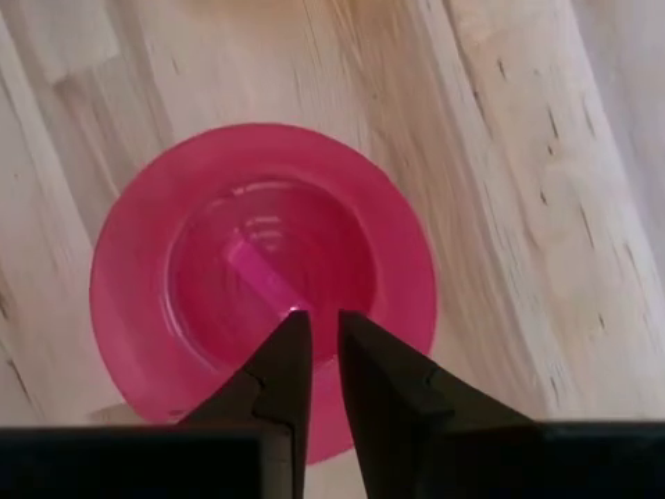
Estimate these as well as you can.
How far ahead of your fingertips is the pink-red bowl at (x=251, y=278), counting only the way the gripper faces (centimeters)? 9 centimeters
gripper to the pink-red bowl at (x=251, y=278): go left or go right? left
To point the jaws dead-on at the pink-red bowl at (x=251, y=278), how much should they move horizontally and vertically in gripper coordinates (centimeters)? 3 centimeters to the left; 3 centimeters down
